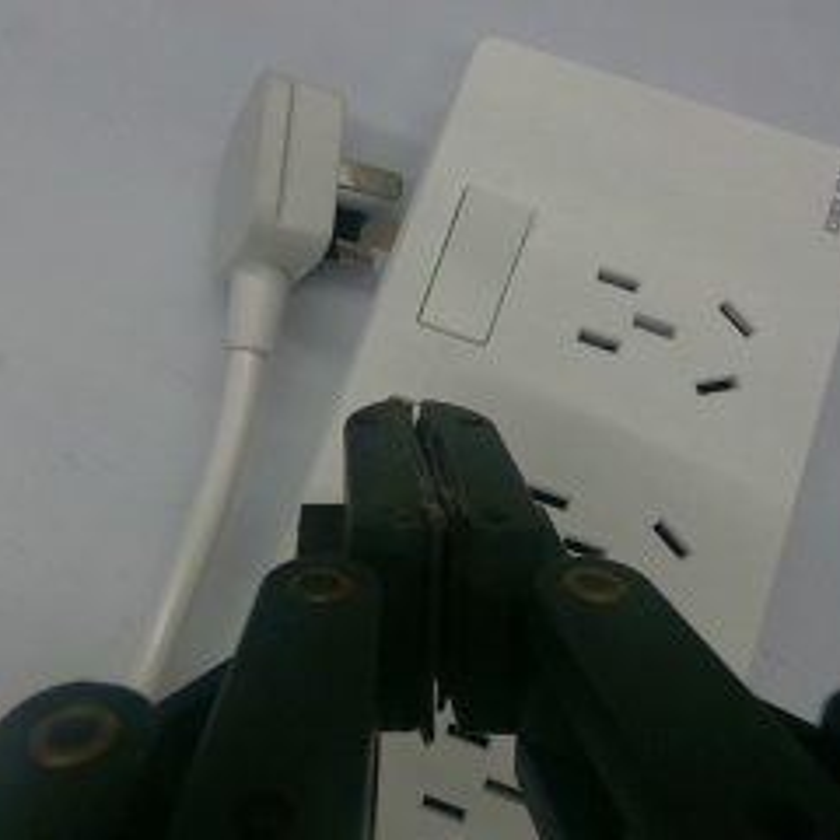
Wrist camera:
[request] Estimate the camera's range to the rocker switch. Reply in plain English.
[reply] It's about 14.3 centimetres away.
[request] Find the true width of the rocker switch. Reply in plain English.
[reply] Approximately 1.3 centimetres.
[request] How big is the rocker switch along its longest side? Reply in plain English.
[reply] That's around 2.9 centimetres.
